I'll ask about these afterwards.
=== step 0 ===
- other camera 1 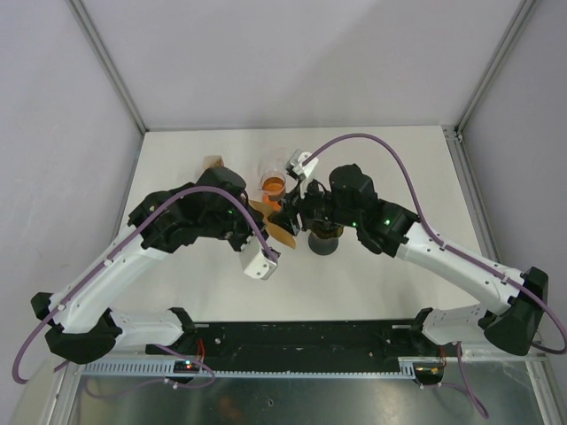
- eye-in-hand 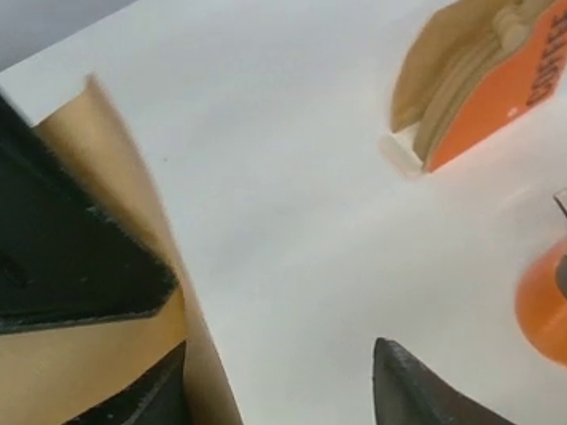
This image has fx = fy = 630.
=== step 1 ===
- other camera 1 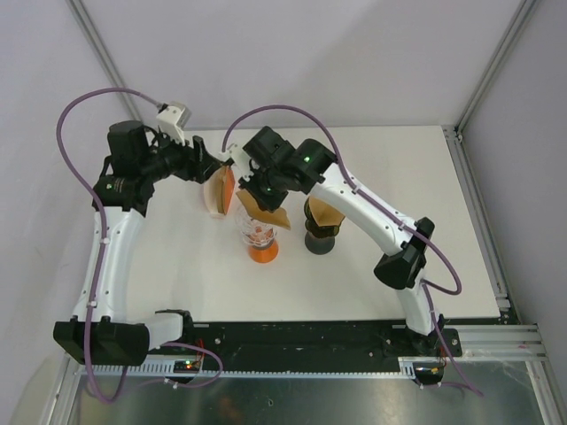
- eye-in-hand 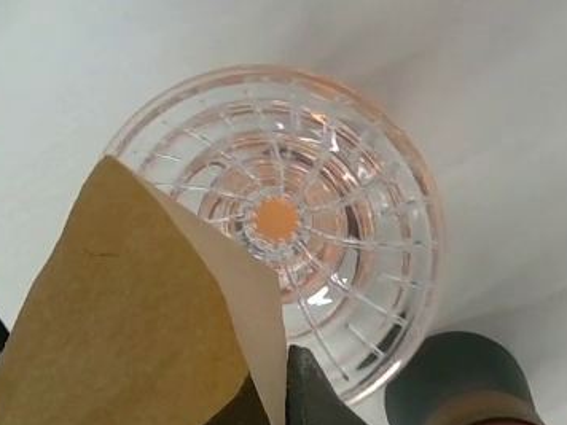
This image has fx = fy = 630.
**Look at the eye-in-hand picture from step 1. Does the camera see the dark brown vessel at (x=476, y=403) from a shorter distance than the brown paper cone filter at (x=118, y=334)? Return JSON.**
{"value": false}

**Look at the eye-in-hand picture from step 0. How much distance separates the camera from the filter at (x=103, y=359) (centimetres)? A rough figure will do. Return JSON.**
{"value_cm": 14}

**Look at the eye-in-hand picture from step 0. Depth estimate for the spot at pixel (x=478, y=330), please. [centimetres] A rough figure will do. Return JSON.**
{"value_cm": 44}

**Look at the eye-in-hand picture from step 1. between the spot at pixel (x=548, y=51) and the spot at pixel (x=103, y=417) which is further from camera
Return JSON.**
{"value": "spot at pixel (x=548, y=51)"}

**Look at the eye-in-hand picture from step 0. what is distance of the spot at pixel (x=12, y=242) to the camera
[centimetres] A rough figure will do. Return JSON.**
{"value_cm": 13}

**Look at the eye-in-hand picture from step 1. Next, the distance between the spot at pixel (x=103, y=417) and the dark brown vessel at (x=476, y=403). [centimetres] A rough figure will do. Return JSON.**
{"value_cm": 25}

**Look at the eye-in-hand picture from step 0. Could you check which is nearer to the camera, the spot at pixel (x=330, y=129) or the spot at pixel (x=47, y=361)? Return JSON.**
{"value": "spot at pixel (x=47, y=361)"}

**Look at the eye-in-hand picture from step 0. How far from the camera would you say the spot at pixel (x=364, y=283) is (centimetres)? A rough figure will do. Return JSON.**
{"value_cm": 47}

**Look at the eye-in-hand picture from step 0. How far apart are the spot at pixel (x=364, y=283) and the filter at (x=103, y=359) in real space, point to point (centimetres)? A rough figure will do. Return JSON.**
{"value_cm": 34}

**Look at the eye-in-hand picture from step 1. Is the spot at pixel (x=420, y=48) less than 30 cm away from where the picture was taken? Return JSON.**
{"value": false}

